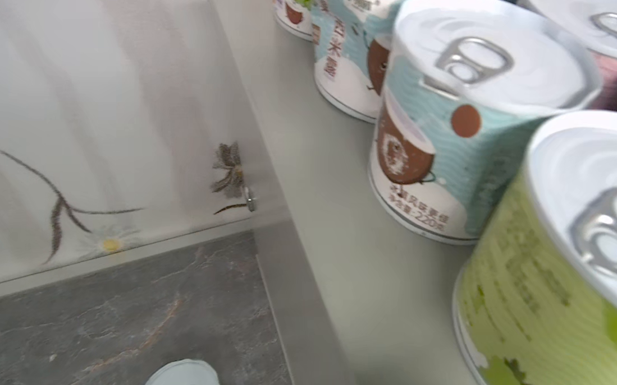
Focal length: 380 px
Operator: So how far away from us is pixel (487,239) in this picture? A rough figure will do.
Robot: ~0.10m
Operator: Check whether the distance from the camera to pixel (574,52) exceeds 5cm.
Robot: yes
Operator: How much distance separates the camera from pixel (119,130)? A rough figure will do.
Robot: ~0.49m
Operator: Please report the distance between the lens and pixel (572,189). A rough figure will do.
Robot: ~0.08m
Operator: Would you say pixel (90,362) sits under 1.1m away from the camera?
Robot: yes
